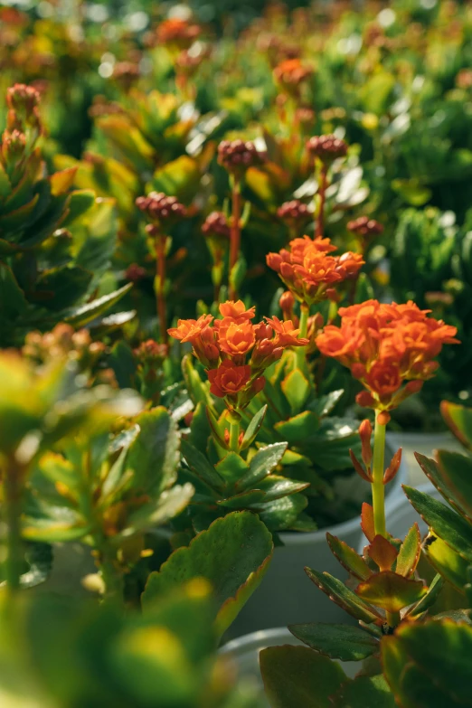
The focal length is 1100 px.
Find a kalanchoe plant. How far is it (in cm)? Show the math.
Location: (231, 441)
Endpoints: (229, 302), (243, 508)
Size in the image = √((243 - 229)² + (508 - 302)²) = 206 px
True size ≈ 8.1 cm
Distance from the camera = focal length · true size / size in the image = 1100 · 8.1 / 206 = 43.3 cm
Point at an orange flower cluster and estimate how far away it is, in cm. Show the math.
Location: (387, 349)
Endpoints: (316, 344), (457, 342)
Size in the image = √((457 - 316)² + (344 - 342)²) = 141 px
True size ≈ 4.7 cm
Distance from the camera = focal length · true size / size in the image = 1100 · 4.7 / 141 = 36.7 cm
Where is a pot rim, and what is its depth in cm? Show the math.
Location: (350, 523)
Endpoints: (284, 545), (407, 478)
Size in the image = √((407 - 284)² + (545 - 478)²) = 140 px
True size ≈ 6.6 cm
Distance from the camera = focal length · true size / size in the image = 1100 · 6.6 / 140 = 51.9 cm
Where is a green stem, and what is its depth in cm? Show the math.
Location: (379, 478)
Endpoints: (378, 413), (381, 535)
Size in the image = √((381 - 378)² + (535 - 413)²) = 122 px
True size ≈ 4.4 cm
Distance from the camera = focal length · true size / size in the image = 1100 · 4.4 / 122 = 39.7 cm
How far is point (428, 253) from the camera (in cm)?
66.4
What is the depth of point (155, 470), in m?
0.375
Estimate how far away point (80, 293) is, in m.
0.520
